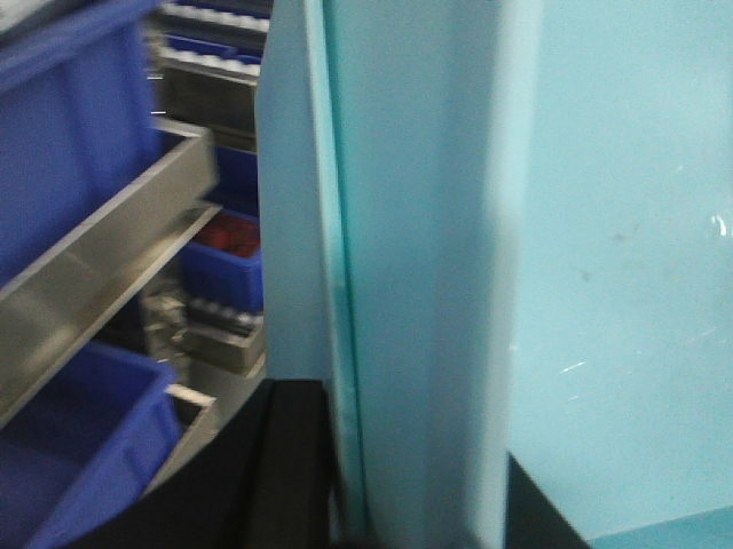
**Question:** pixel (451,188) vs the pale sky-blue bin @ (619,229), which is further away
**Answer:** pale sky-blue bin @ (619,229)

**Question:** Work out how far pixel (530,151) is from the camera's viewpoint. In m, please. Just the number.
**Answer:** 0.170

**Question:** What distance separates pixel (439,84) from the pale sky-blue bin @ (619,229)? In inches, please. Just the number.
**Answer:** 5.4

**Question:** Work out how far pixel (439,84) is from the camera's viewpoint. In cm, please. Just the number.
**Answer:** 7.5

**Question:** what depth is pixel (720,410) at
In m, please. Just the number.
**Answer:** 0.221

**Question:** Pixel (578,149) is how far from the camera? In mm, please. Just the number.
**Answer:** 177

